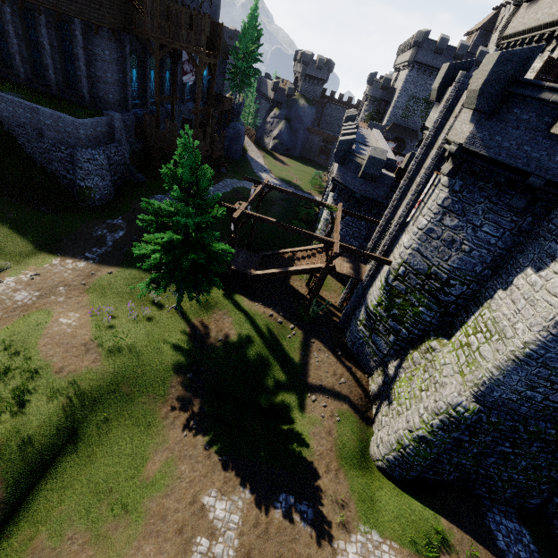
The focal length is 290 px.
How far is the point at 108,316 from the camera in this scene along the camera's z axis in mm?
17372

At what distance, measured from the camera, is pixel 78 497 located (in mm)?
11211

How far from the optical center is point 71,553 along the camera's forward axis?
32.9 ft

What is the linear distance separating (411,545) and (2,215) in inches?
1267

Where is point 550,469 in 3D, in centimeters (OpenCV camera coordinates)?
(1190, 833, 1262)

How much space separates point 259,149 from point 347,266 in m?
44.8

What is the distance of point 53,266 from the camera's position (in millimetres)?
19823

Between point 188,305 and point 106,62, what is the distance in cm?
2114

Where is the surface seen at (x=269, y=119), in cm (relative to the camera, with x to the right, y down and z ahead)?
(-199, -3363, 6039)

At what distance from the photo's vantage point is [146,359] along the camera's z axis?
50.8ft

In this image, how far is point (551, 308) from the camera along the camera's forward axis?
10.1 meters

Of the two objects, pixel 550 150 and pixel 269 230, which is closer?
pixel 550 150

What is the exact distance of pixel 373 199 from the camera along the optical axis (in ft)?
78.4

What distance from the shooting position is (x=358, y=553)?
37.6 ft

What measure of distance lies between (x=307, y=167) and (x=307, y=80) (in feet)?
60.4

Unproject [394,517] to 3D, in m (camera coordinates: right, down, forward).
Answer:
(5.20, 10.70, 12.85)

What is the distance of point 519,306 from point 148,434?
1707 centimetres

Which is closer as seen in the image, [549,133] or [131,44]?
[549,133]

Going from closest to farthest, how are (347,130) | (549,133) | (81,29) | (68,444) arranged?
(549,133)
(68,444)
(81,29)
(347,130)

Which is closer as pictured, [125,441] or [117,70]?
[125,441]

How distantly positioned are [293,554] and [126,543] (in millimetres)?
6373

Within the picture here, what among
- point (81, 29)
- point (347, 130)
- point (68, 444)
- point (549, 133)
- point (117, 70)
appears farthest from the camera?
point (347, 130)

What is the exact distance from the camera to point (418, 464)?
43.8 ft
